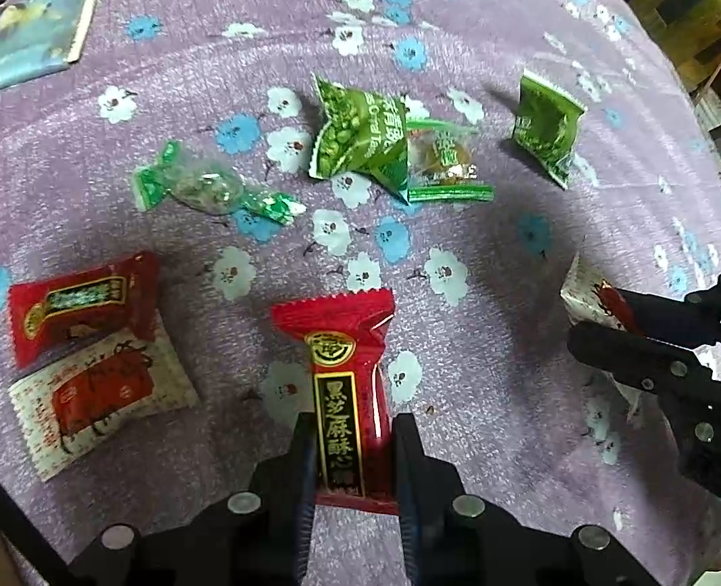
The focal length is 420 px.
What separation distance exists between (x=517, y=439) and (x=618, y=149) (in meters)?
0.247

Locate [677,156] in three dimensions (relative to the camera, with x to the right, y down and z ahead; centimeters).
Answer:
(31.9, -14.5, 31.3)

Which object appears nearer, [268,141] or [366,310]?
[366,310]

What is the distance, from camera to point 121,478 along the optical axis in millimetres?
125

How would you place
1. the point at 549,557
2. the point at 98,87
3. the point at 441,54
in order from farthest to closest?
the point at 441,54
the point at 98,87
the point at 549,557

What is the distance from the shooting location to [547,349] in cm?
19.8

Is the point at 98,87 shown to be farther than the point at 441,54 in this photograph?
No

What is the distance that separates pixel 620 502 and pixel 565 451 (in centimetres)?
6.7

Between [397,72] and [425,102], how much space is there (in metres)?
0.025

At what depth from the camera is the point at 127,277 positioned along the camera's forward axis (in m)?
0.131

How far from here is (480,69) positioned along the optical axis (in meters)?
0.236

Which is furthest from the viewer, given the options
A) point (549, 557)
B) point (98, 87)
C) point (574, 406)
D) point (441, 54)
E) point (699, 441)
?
point (441, 54)

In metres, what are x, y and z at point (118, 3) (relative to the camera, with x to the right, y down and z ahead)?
(-0.142, -0.177, 0.171)

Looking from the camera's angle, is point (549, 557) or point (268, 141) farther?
point (268, 141)

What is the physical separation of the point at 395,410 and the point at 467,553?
99 mm

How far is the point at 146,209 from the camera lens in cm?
15.4

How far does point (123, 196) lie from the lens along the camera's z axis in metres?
0.151

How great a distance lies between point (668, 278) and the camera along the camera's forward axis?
256 mm

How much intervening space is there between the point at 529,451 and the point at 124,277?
7.56 inches

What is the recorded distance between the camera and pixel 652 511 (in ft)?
0.658

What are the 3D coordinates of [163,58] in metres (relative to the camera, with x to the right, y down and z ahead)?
(-0.099, -0.122, 0.170)

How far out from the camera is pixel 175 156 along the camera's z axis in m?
0.155

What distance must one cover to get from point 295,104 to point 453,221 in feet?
0.313
